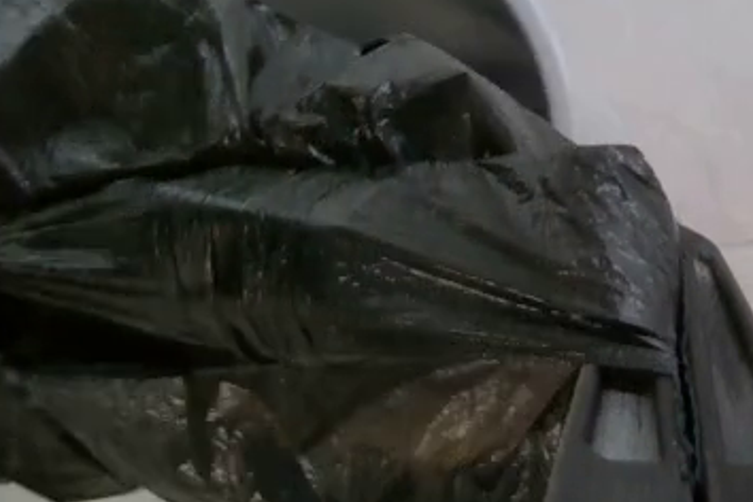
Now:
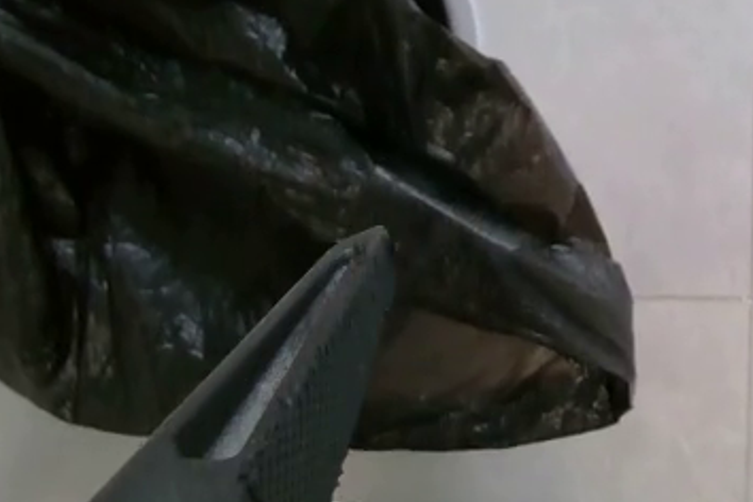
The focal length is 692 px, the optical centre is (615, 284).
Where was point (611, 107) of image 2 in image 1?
[679, 72]
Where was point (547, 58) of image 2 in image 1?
[613, 34]
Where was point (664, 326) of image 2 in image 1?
out of view
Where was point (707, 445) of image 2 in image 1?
out of view
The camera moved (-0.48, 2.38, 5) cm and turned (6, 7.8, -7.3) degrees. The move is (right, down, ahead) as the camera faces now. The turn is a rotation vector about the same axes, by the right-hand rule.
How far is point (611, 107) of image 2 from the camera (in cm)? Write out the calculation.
In image 1: (679, 72)
Lens distortion: small
With the camera's turn undone = (679, 72) rotated by (-6, -7.8, 7.3) degrees = (605, 153)
Shift in y = 153 - 107 = 46 px
Pixels from centre = 153 - 284 = -131 px
Depth = (focal length · move down - pixels from centre · move ahead) / shift = (692 · 2.38 - (-131) · 5) / 46 = (1646.96 - (-655)) / 46 = 2301.96 / 46 = 50.0 cm
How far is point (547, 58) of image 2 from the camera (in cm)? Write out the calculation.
In image 1: (613, 34)
Lens distortion: small
With the camera's turn undone = (613, 34) rotated by (-6, -7.8, 7.3) degrees = (547, 108)
Shift in y = 108 - 58 = 50 px
Pixels from centre = 108 - 284 = -176 px
Depth = (focal length · move down - pixels from centre · move ahead) / shift = (692 · 2.38 - (-176) · 5) / 50 = (1646.96 - (-880)) / 50 = 2526.96 / 50 = 50.5 cm
